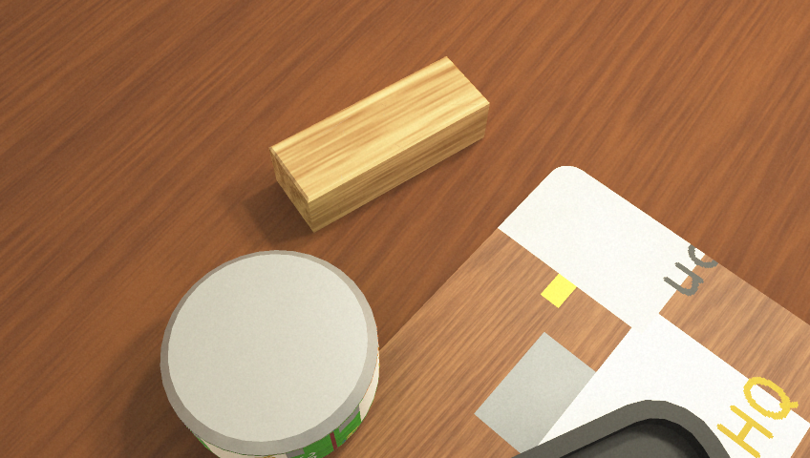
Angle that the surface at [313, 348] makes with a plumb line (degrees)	90 degrees
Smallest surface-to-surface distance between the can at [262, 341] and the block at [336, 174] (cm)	2.7 cm
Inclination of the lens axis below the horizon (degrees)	61 degrees
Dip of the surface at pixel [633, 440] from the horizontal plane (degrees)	0 degrees
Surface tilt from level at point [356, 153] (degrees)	0 degrees
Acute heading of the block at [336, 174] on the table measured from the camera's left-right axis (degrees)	34 degrees
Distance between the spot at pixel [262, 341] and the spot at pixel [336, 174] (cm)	8.7 cm
